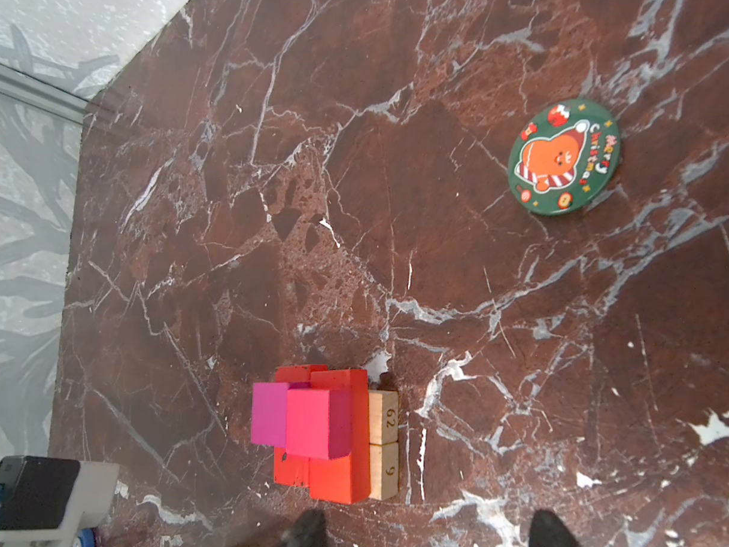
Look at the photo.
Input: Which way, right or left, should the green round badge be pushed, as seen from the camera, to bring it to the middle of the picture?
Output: Left
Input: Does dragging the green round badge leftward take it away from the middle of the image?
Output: No
